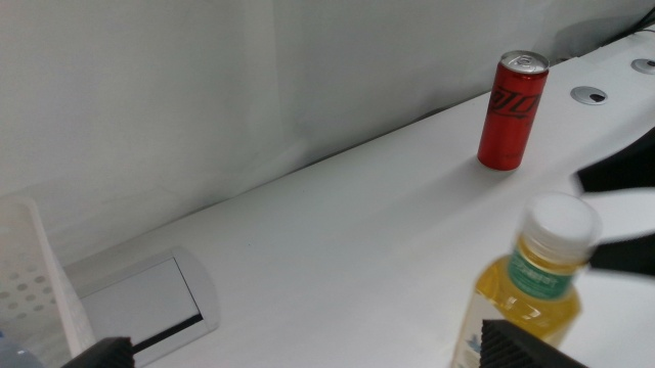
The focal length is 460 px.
Give an estimate of the distance between the yellow bottle seen at <524, 294> and the small round grey grommet seen at <587, 95>.
527 mm
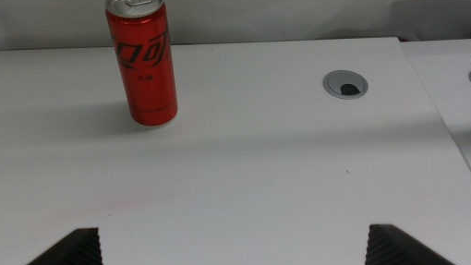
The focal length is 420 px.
Give an estimate of the distance between the small round grey grommet seen at <344, 82> and the red can seen at <136, 6>.
292 mm
